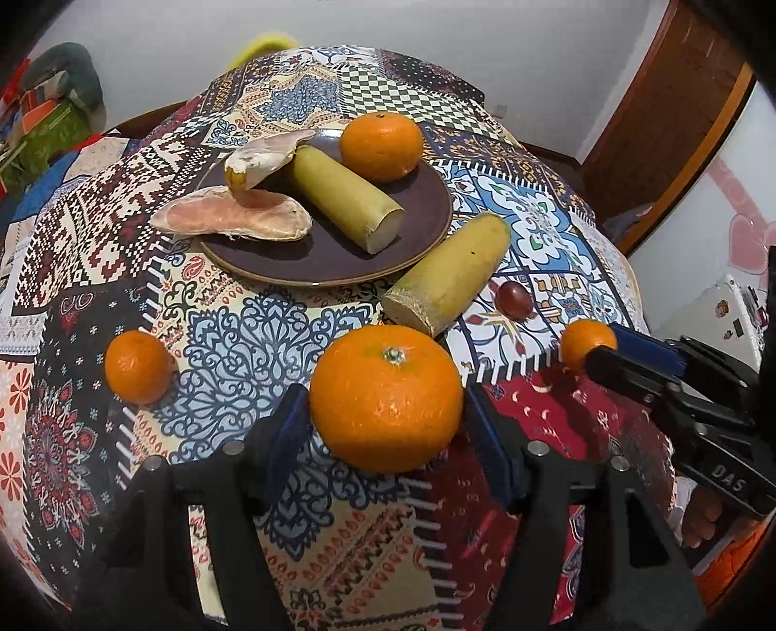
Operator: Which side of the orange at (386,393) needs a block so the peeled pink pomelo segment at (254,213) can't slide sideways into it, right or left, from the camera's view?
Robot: Left.
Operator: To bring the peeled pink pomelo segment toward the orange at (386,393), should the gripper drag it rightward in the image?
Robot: Yes.
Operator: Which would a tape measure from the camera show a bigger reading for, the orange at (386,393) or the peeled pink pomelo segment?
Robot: The peeled pink pomelo segment.
